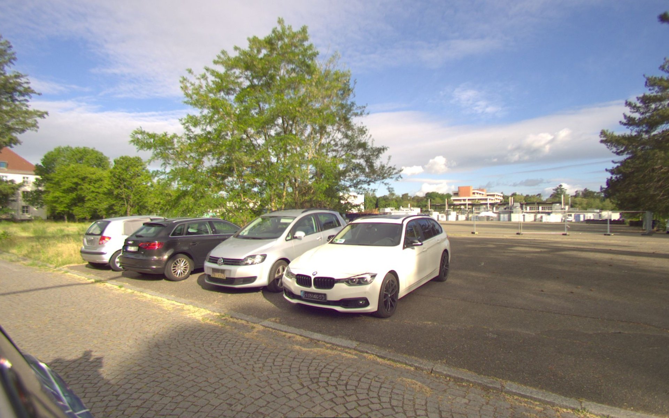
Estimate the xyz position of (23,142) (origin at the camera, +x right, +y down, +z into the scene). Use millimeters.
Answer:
(-47842, -9999, 54416)

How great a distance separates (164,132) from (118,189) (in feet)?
165

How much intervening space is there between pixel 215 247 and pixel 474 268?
608 cm

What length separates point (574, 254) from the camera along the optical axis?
10454mm

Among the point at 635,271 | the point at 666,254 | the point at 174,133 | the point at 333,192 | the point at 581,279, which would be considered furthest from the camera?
the point at 333,192

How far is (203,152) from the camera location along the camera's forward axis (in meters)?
14.4

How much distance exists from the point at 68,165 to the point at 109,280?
8734 cm

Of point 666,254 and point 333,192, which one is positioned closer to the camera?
point 666,254

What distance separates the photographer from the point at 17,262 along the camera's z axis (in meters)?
12.2

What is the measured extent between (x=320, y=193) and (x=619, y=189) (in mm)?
40582

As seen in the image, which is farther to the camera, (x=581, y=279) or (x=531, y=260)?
(x=531, y=260)

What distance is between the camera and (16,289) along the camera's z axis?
23.0 ft

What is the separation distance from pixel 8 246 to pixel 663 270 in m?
23.2

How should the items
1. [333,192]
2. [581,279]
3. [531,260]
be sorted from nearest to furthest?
1. [581,279]
2. [531,260]
3. [333,192]

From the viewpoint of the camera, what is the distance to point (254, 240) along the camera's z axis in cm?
693

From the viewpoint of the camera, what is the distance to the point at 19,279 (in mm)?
8165

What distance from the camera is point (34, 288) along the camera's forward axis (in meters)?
7.23

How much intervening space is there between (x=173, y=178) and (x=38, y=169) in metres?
88.2

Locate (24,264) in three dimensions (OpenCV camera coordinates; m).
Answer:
(-9.98, 1.81, 11.40)

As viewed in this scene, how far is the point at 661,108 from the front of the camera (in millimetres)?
36463

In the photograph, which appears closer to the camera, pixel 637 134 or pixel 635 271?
pixel 635 271

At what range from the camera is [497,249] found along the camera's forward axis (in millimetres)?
12206

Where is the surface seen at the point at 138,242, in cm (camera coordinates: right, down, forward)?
(-431, 76, 785)
